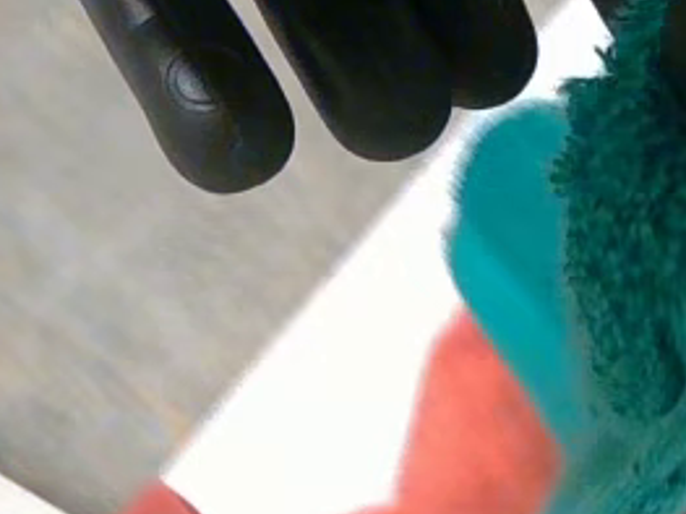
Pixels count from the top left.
Which of the surface at x=452, y=363 and the surface at x=61, y=233 is the camera farther from? -> The surface at x=61, y=233
Report the depth value at the surface at x=74, y=142. -> 66.1 cm
How much distance separates the camera from the surface at x=314, y=296? -> 70.9 cm
